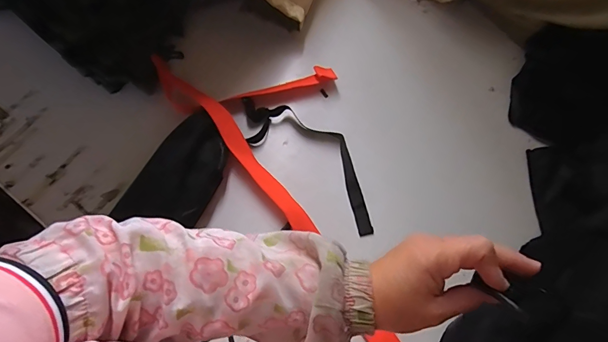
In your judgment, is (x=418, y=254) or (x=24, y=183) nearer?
(x=418, y=254)

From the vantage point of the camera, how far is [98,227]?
0.278 m

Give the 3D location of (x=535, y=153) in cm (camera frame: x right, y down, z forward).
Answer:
(39.9, -3.0, 65.6)

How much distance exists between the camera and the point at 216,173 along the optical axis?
1.961 ft

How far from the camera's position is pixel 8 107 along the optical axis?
0.676 metres

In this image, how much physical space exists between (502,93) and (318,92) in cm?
33.9

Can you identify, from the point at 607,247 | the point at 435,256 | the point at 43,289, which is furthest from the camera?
the point at 607,247

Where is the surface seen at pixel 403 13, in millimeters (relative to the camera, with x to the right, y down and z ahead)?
(200, -315, 762)

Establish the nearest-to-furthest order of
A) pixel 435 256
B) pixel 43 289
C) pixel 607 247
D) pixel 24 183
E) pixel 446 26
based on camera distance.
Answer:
1. pixel 43 289
2. pixel 435 256
3. pixel 607 247
4. pixel 24 183
5. pixel 446 26

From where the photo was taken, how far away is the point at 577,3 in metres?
0.624

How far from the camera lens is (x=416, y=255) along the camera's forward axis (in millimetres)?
288

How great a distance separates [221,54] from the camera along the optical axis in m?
0.704

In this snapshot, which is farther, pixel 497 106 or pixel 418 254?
pixel 497 106

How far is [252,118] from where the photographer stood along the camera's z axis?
0.671 m

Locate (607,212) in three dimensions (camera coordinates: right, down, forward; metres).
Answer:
(0.472, 0.065, 0.592)

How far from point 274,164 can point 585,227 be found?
19.93 inches

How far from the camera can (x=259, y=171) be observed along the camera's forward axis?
63.2 cm

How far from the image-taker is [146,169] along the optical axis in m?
0.582

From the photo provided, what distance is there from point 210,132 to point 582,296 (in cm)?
59.5

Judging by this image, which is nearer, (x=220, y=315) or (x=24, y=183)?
(x=220, y=315)

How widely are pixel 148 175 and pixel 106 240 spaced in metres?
0.311

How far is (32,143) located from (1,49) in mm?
198

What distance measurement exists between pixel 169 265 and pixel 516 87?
0.671 m
